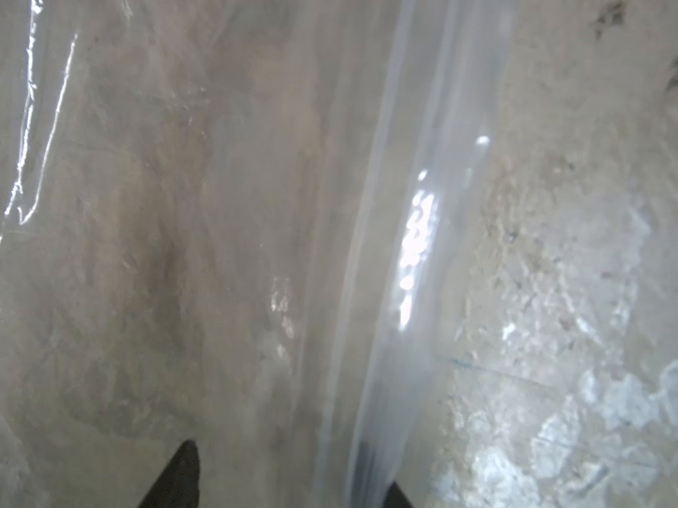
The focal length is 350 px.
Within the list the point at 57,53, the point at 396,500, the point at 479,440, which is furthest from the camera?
the point at 57,53

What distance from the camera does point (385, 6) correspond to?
113 millimetres

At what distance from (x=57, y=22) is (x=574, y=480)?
235mm

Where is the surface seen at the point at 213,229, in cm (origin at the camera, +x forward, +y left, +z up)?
(11.9, 4.6, 0.8)

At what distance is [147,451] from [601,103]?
0.179 meters

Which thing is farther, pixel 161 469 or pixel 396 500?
pixel 161 469

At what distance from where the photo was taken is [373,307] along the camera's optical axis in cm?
11.2

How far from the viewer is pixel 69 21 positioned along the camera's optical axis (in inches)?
5.02

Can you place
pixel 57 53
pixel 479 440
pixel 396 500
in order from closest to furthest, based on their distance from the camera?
pixel 396 500 < pixel 479 440 < pixel 57 53

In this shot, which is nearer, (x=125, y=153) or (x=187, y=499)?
(x=187, y=499)

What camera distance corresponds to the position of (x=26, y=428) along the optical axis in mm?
128

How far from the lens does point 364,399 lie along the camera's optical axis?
0.112 metres

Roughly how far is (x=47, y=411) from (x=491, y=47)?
206mm

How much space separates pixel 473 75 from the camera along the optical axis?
0.110m

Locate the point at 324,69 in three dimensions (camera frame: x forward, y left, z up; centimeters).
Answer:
(11.5, 0.6, 5.6)

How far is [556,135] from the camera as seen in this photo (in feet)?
0.352

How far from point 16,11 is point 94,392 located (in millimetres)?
159

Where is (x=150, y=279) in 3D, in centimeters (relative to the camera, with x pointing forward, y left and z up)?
(12.2, 7.2, -0.9)

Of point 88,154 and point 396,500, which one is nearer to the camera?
point 396,500

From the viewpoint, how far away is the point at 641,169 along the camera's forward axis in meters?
0.105

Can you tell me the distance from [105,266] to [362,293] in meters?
0.101

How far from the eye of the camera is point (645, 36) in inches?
4.16

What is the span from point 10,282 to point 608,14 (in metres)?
0.228
